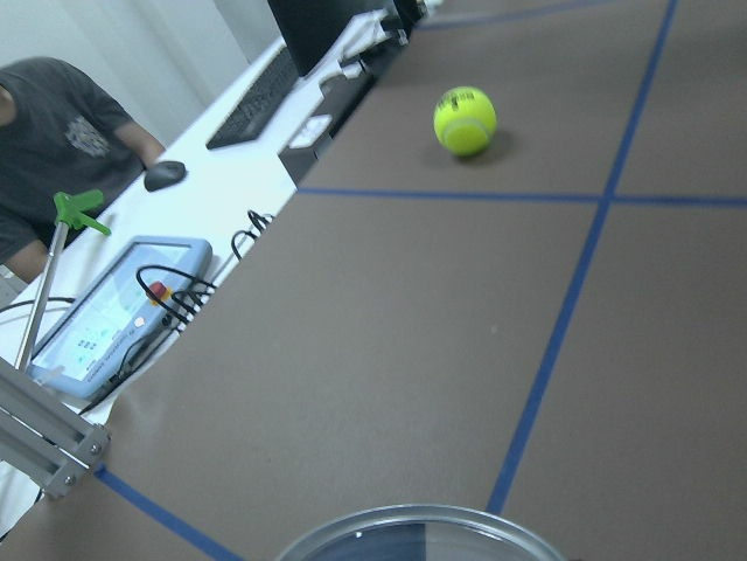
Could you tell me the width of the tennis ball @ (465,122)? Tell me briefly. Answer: The tennis ball @ (465,122) is roughly 7.0 cm across.
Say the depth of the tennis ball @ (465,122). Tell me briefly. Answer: The distance from the camera to the tennis ball @ (465,122) is 59.1 cm.
